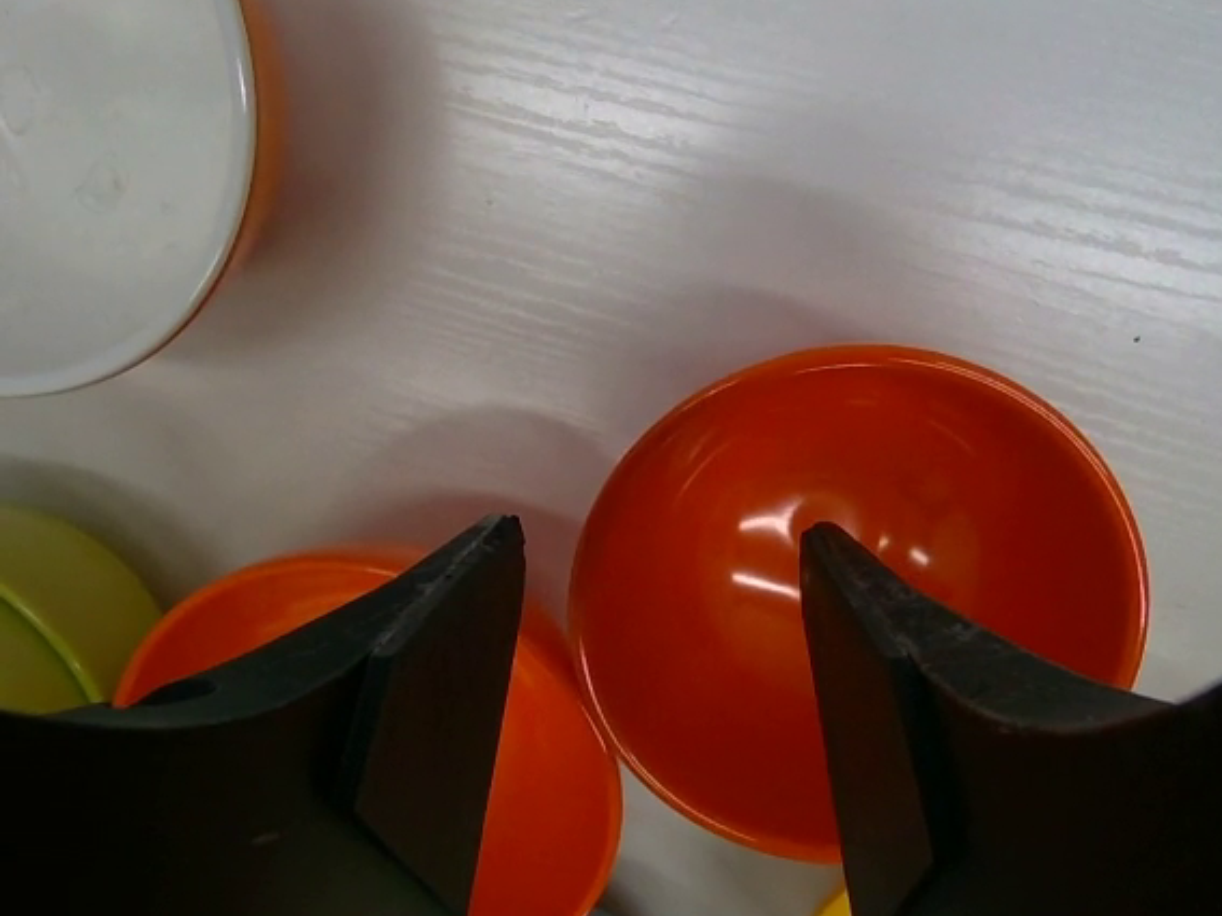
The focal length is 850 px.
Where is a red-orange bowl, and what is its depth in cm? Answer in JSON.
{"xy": [936, 460], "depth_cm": 17.8}
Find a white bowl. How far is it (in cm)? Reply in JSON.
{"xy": [126, 72], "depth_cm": 18.5}
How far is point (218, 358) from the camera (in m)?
0.212
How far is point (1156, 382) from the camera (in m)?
0.200
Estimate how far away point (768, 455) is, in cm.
18.4
